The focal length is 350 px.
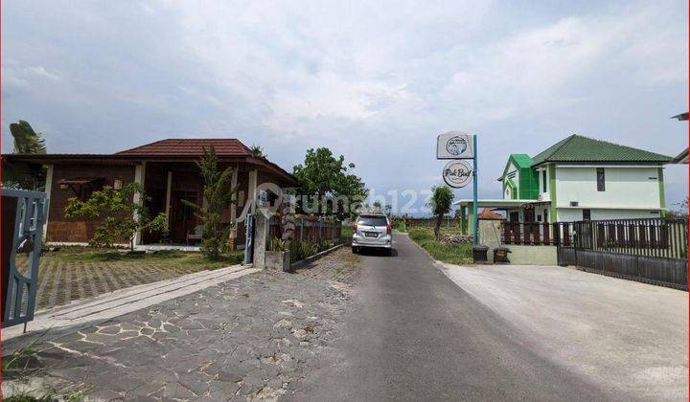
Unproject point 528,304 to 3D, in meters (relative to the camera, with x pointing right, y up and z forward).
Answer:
(3.77, -2.14, 7.24)

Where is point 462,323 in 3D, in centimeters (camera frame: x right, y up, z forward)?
(192, -202, 578)

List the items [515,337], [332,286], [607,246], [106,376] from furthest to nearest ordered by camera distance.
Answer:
[607,246], [332,286], [515,337], [106,376]

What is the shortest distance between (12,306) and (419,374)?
14.1 feet

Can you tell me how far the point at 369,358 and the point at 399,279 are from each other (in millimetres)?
5605

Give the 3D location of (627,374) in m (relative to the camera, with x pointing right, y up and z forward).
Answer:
(3.16, -1.95, 3.95)

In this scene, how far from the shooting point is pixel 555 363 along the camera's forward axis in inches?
167

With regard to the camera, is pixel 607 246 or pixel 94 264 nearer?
pixel 94 264

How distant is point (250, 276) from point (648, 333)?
286 inches

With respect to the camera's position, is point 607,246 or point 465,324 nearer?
point 465,324

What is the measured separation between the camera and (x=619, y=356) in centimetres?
448

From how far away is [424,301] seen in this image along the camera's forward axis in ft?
23.9

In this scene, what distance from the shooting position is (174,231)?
15.0 metres

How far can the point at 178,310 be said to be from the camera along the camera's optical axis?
16.5ft

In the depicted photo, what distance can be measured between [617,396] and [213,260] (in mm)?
9494

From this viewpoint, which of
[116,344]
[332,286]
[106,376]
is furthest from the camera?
[332,286]

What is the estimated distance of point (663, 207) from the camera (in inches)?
984

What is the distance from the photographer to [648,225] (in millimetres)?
9734

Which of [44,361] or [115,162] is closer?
[44,361]

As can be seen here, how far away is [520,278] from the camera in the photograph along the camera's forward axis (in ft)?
35.2

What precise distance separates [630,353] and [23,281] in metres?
7.15

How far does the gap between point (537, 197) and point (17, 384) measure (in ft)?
101

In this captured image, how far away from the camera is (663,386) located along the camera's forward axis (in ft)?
12.1
